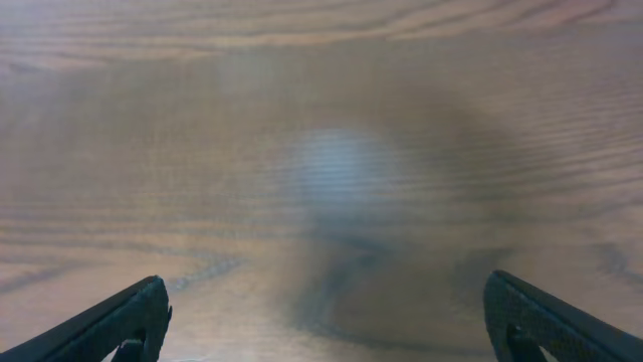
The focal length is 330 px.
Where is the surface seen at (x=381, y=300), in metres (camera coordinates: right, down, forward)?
(0.035, 0.067, 0.181)

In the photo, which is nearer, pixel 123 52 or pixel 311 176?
pixel 311 176

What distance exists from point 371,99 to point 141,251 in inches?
7.48

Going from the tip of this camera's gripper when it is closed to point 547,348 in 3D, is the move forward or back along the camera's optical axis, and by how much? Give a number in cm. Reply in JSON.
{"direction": "back", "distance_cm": 3.2}

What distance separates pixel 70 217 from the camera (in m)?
0.222

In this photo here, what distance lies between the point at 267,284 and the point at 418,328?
0.087 metres

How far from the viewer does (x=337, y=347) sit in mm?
172

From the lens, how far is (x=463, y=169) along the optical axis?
21.3cm

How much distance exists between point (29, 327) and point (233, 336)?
12.4cm

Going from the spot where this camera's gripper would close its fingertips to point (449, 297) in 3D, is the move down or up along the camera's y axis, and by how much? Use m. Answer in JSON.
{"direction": "down", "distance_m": 0.030}

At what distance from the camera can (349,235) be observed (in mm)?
199

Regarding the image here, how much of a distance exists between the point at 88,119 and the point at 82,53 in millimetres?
83

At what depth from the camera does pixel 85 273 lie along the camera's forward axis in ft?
0.667

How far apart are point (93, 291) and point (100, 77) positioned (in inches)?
7.29

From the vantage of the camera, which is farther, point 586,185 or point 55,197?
point 55,197

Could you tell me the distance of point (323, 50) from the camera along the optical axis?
0.893 ft

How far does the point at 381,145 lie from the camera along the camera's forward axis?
22.6cm

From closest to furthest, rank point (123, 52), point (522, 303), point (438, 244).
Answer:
point (522, 303)
point (438, 244)
point (123, 52)

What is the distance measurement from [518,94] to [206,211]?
0.774 ft

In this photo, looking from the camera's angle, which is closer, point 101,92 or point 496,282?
point 496,282

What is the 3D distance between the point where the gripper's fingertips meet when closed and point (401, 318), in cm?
10.1

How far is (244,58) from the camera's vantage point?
27.6cm

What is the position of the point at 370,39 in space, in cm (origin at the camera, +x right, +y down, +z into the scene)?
(4.3, -11.8, 27.3)

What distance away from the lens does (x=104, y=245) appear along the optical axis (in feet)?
0.690

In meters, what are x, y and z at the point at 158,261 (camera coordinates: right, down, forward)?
(-0.100, 0.051, 0.202)

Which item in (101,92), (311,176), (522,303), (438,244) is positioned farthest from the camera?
(101,92)

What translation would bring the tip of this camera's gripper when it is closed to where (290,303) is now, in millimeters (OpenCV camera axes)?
(-15, 35, 90)
